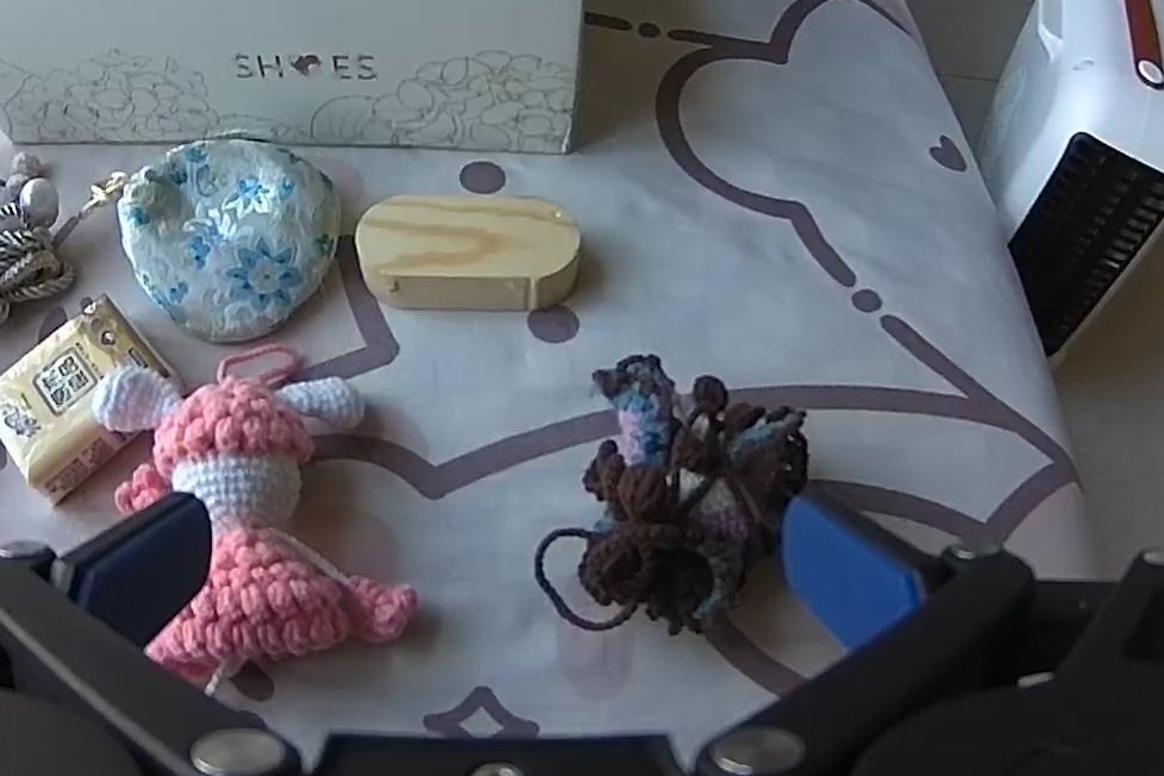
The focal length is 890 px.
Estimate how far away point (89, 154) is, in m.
0.421
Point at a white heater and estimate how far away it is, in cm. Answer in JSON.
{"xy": [1084, 155], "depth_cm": 38.5}
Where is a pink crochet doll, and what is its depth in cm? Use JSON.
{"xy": [232, 444], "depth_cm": 27.7}
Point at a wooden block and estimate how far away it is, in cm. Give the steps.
Pixel: (430, 251)
Opposite edges: (357, 252), (579, 252)
Span in the image = 579 - 357 = 222 px
Actual span ~ 8.9 cm
Distance from the camera = focal length * actual span / span in the image = 890 * 8.9 / 222 = 35.7 cm
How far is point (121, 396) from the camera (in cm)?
29.7
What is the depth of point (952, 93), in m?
0.697
